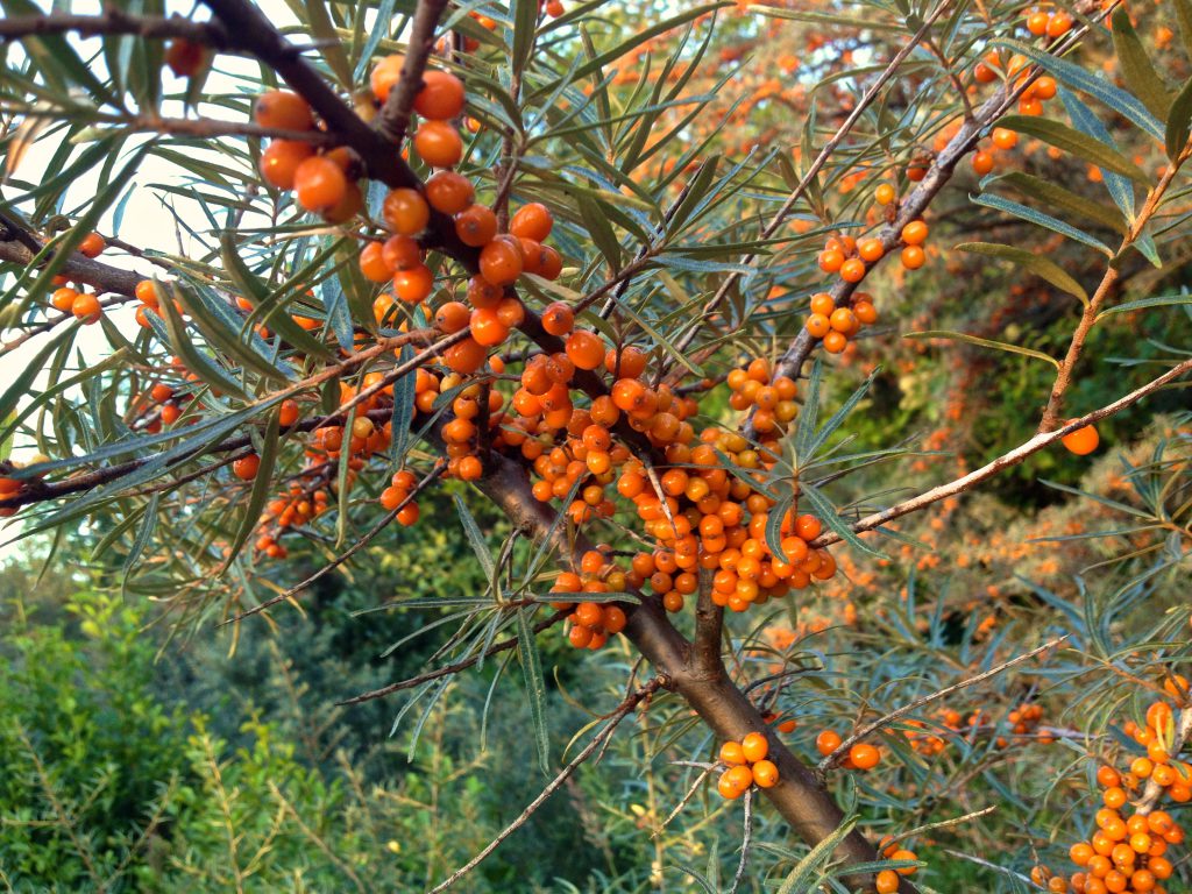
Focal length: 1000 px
I want to know how far the cluster of orange berries at (305, 161) is from the camera. (in centimeters)
~16.0 cm
How far is the dense berry bunch at (746, 766) located from the cluster of orange berries at (305, 161)? (in centimeters)
~20.5 cm
I'd like the real length of the narrow green leaf at (534, 685), please. (in centimeters)
~4.2 cm
How much is the width of the cluster of orange berries at (305, 161)? (in centimeters)
~1.3 cm
The dense berry bunch at (746, 766): how wide? (in centimeters)
~1.8 cm
For a two-finger grasp, how wide is the narrow green leaf at (534, 685)? (in centimeters)
~0.5 cm
I need the length of the cluster of orange berries at (305, 161). (in centimeters)
~2.4 cm
How far is the dense berry bunch at (746, 766) from me, looking through this camera? (in centimeters)
~28.4 cm
